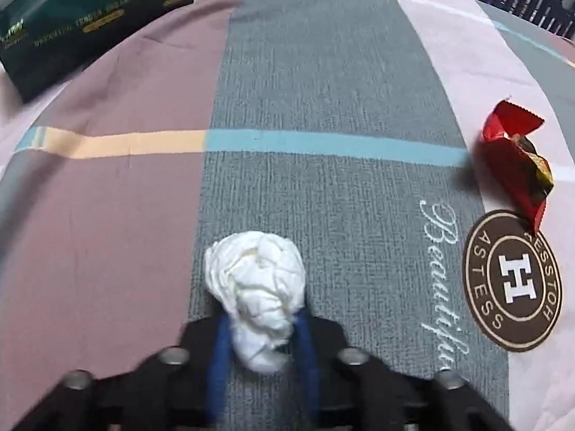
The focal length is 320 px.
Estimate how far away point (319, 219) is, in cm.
14.6
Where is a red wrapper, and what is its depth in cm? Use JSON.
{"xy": [511, 157], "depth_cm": 13.5}
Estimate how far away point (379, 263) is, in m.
0.14
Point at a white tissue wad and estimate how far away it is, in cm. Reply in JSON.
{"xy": [255, 272], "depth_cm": 11.1}
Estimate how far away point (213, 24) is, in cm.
20.4
